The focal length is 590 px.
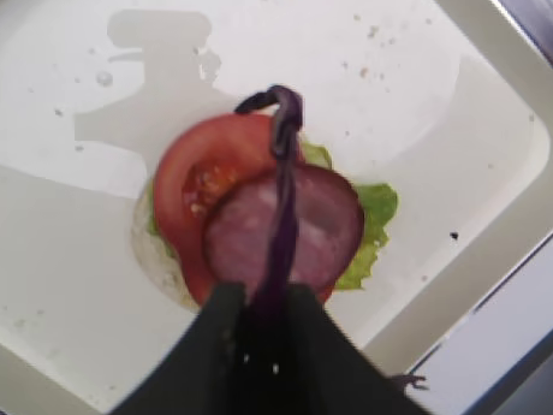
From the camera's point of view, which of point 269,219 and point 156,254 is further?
point 156,254

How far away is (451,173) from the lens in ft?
0.872

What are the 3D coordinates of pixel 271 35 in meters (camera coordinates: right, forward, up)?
(-0.002, 0.235, 0.069)

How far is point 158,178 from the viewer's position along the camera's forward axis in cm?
21.3

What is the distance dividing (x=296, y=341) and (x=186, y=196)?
132 millimetres

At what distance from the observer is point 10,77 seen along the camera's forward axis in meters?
0.223

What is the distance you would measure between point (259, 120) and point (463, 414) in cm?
19.8

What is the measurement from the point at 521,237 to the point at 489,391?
3.69 inches

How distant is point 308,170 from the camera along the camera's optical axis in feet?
0.707

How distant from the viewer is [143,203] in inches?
9.20

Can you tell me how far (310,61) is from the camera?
0.241 meters

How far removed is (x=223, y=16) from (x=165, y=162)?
2.56 inches

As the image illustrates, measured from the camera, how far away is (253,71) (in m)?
0.238

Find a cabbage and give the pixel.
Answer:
(284,187)

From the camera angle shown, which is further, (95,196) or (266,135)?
(95,196)

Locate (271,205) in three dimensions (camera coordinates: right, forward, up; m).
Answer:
(-0.002, 0.215, 0.001)

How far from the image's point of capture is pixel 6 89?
22.4 cm

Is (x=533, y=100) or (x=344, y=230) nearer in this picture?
(x=344, y=230)
